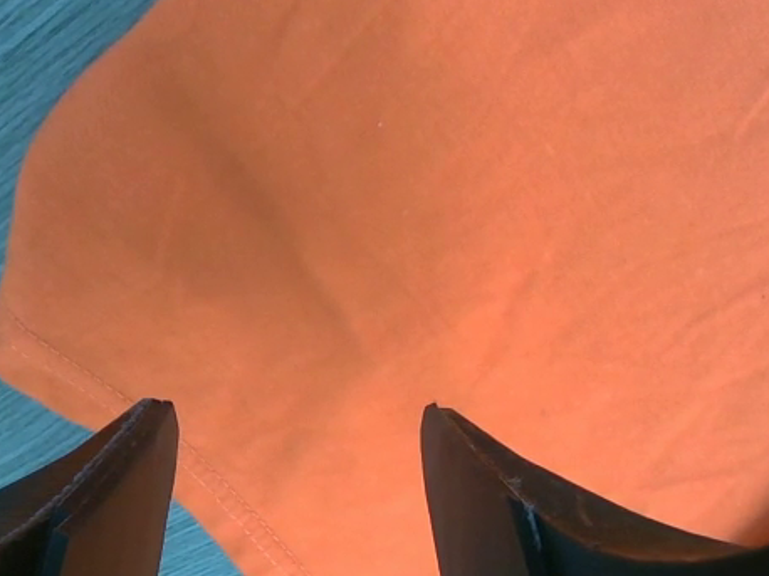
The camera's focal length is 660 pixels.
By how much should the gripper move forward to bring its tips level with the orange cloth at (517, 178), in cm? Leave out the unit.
5.1
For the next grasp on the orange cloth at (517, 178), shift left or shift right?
right
